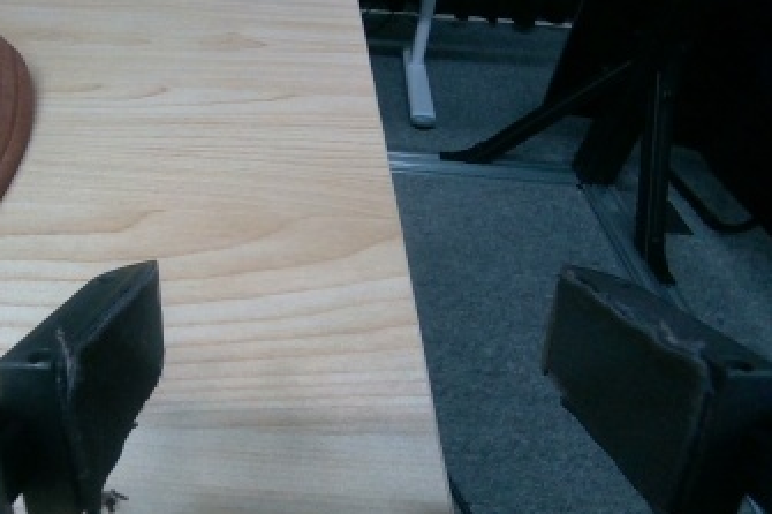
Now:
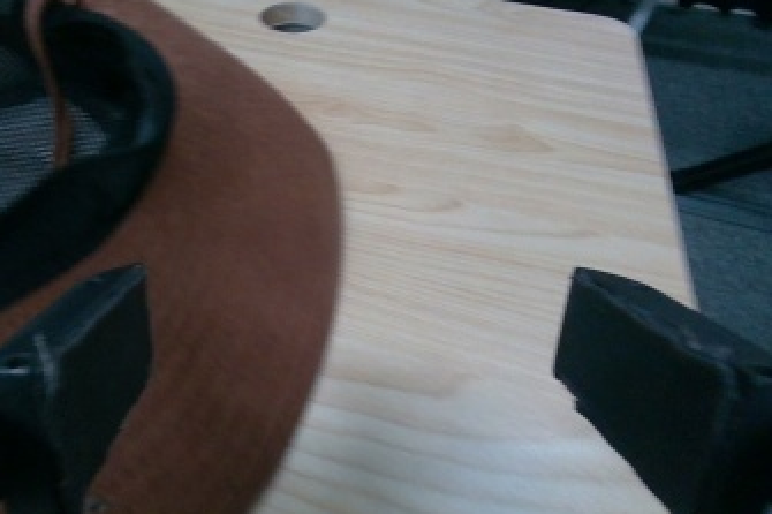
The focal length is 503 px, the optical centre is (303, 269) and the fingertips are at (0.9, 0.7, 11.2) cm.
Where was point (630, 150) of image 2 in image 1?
[339, 40]
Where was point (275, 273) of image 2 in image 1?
out of view
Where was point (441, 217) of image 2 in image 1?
[145, 101]
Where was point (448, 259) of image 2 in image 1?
[146, 129]
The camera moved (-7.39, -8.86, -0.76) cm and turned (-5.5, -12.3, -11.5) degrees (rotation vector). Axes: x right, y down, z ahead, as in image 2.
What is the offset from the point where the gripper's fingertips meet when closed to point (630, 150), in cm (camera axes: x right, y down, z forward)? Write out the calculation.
In image 1: (339, 40)
Lens distortion: small
Corrected for the turn = (339, 40) rotated by (5.5, 12.3, 11.5) degrees = (511, -10)
Parallax in y = -10 - 150 = -160 px
Pixels from centre = -10 - 269 = -279 px
Depth = (focal length * move down - pixels from centre * move ahead) / parallax = (503 * (-8.86) - (-279) * (-0.76)) / (-160) = (-4456.58 - 212.04) / (-160) = -4668.62 / (-160) = 29.2 cm
Right of the camera ≈ 19.2 cm
Down from the camera ≈ -6.9 cm
From the fingertips = (right, down, depth) - fingertips = (19.2, -6.9, 29.2) - (0.9, 0.7, 11.2) = (18.3, -7.6, 18.0) cm
Between the fingers? no
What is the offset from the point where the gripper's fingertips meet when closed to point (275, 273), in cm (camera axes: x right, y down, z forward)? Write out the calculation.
In image 1: out of view, so can't triangulate
Depth by eye ≈ 21.7 cm
Right of the camera = (x - centre x) * depth / focal length = (275 - 303) * 21.7 / 503 = -1.2 cm
Down from the camera = (y - centre y) * depth / focal length = (273 - 269) * 21.7 / 503 = 0.2 cm
From the fingertips = (right, down, depth) - fingertips = (-1.2, 0.2, 21.7) - (0.9, 0.7, 11.2) = (-2.1, -0.5, 10.5) cm
Between the fingers? no
